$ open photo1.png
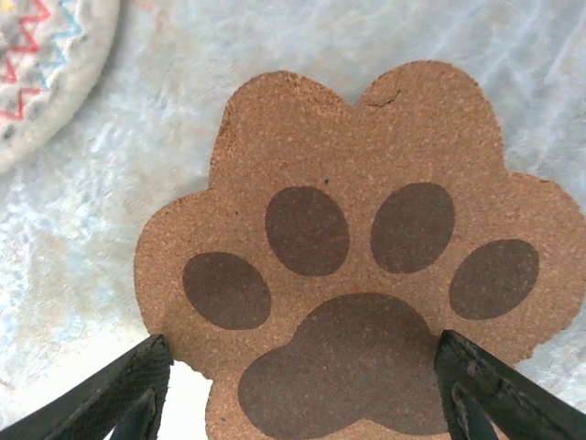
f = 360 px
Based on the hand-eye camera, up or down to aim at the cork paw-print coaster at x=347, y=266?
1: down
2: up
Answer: 2
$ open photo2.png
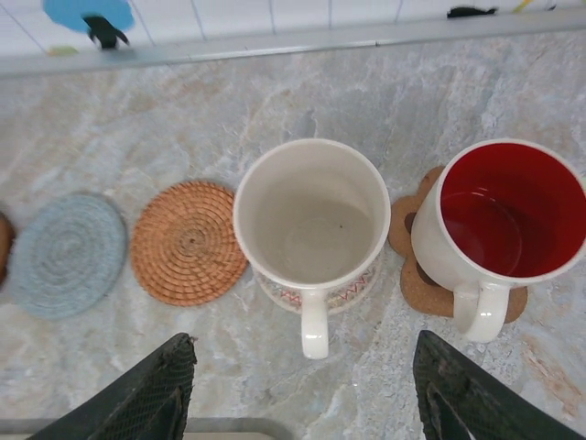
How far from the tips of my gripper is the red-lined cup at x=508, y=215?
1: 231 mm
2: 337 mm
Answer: 1
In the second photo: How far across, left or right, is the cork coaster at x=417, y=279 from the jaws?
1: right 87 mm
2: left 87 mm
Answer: 1
